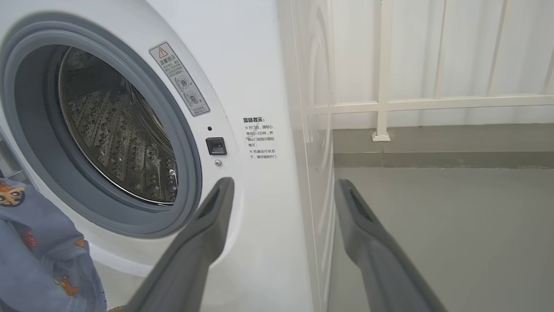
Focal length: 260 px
Checking the point at (x=230, y=309) against the point at (x=291, y=42), the farther from the camera turns out to be the point at (x=230, y=309).
A string stretched from the point at (x=22, y=37) to the point at (x=331, y=278) would measure 28 inches.
The point at (x=505, y=55) lies at roughly 33 inches from the camera.
The point at (x=230, y=309) and the point at (x=505, y=55) are 45 inches apart.
Seen from the camera, the point at (x=331, y=278) lies at a depth of 24 inches.
